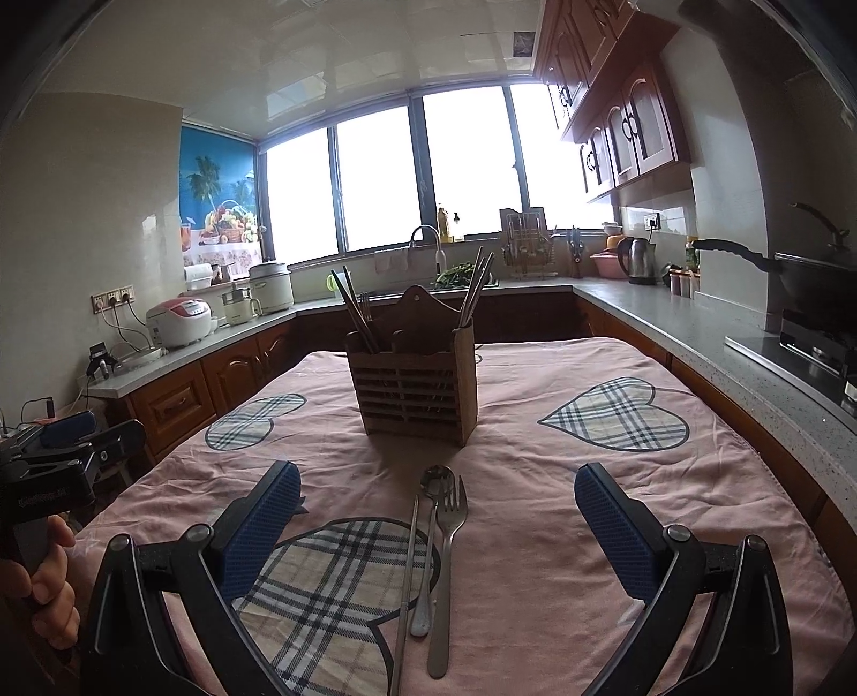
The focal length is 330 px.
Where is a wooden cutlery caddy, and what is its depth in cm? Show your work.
Location: (415, 387)
Endpoints: (407, 289), (414, 436)
Size in pixels = √((414 − 407)² + (436 − 289)²) = 147 px
True size ≈ 18.9 cm
Distance from the camera = focal length × true size / size in pixels = 330 × 18.9 / 147 = 42.4 cm
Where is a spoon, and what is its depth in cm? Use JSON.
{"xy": [438, 479], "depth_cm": 31.1}
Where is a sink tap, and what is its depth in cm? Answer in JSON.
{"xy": [438, 255], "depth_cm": 187.4}
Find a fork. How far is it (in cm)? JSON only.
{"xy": [453, 504], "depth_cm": 28.7}
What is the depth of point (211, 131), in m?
1.50
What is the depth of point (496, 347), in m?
0.75
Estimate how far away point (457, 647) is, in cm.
15.2
